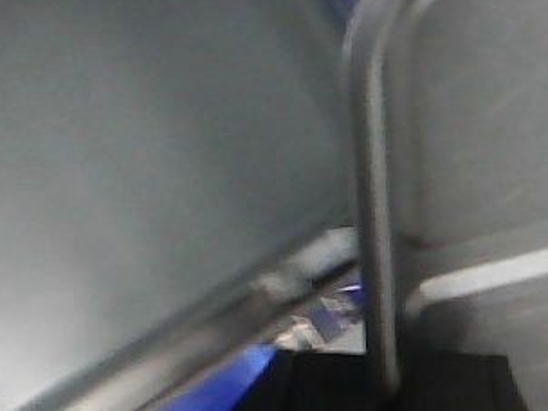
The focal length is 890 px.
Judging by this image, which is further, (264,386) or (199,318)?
(199,318)

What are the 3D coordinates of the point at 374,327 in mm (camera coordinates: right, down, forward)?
(12, 15, 111)

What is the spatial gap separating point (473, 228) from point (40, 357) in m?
0.24

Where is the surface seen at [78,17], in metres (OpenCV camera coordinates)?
(-0.072, -0.070, 0.346)

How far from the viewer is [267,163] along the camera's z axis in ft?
1.06

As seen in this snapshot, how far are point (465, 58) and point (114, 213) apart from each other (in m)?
0.23

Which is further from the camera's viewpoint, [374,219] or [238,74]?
[238,74]

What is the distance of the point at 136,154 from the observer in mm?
330

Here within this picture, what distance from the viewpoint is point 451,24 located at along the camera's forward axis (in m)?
0.10

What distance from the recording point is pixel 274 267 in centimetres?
32.0

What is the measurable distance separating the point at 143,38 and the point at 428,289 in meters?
0.24

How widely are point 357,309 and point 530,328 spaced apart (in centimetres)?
14.2

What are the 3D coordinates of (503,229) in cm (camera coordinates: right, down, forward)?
(3.1, 0.3, 11.8)

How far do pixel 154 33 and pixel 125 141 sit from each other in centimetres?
4.1

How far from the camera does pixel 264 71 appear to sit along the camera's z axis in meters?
0.33

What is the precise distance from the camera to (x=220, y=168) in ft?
1.07

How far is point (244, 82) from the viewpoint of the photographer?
0.33m

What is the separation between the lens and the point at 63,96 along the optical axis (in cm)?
34.0

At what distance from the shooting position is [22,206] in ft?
1.09

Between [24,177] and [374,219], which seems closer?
[374,219]
